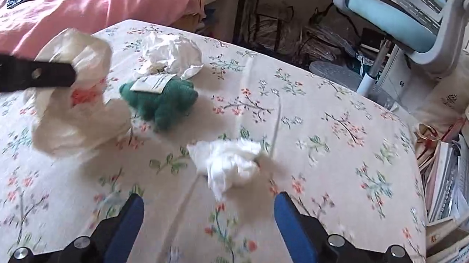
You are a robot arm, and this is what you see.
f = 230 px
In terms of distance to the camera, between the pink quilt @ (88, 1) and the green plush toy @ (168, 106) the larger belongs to the pink quilt.
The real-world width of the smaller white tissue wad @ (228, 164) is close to 4.6 cm.
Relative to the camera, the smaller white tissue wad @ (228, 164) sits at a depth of 14.5 cm.
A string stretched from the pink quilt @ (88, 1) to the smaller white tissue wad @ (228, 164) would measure 42.8 cm.
